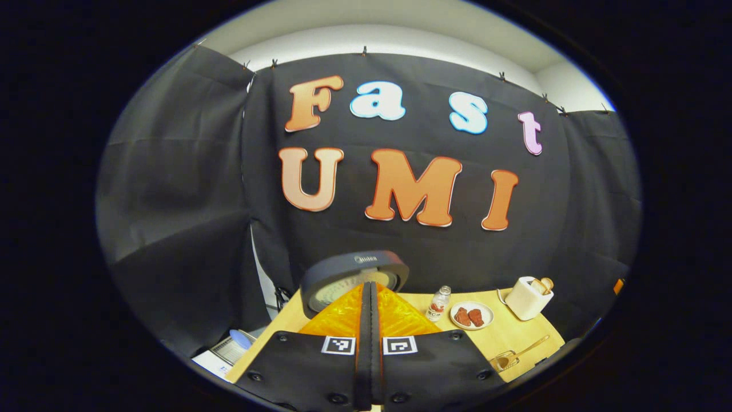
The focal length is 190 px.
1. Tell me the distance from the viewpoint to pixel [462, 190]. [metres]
0.615 metres
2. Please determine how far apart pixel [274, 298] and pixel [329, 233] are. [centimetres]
85.8 centimetres
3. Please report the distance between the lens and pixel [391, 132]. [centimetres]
61.0 centimetres
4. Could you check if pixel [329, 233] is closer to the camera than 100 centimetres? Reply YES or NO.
YES
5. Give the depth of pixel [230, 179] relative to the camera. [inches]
25.7 inches
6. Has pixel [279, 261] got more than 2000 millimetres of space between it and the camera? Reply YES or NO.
NO
